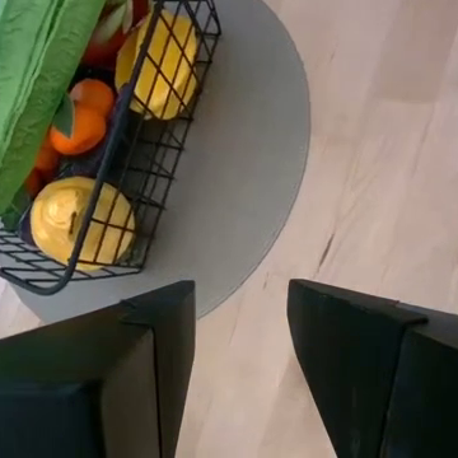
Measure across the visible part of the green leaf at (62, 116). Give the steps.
Physical size ≈ 2.5 cm
Edges: (62, 98), (62, 132)
Size in pixels = 132 − 98 = 34 px
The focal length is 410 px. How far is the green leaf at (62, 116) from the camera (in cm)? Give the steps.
Depth = focal length × physical size / size in pixels = 410 × 2.5 / 34 = 30.1 cm
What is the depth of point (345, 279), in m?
0.313
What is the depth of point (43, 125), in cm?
30.5
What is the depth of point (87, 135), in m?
0.333
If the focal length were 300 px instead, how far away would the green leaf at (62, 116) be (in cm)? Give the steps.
Depth = focal length × physical size / size in pixels = 300 × 2.5 / 34 = 22.1 cm
